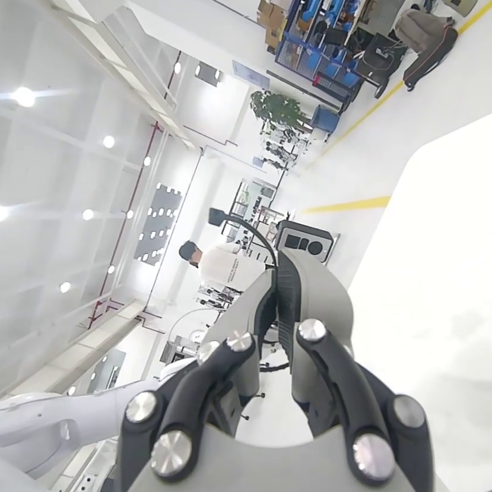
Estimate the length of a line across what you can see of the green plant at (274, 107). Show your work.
Physical size ~ 110.4 cm
Endpoints: (250, 101), (303, 115)
Size in pixels = sqrt((303 - 250)**2 + (115 - 101)**2) = 55 px
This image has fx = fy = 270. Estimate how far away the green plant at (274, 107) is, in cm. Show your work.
Distance = focal length * physical size / size in pixels = 270 * 110.4 / 55 = 542.0 cm
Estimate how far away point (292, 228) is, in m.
0.311
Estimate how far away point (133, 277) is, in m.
7.265
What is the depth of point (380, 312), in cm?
59.5
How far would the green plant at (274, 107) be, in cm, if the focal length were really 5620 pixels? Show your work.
Distance = focal length * physical size / size in pixels = 5620 * 110.4 / 55 = 11280.9 cm
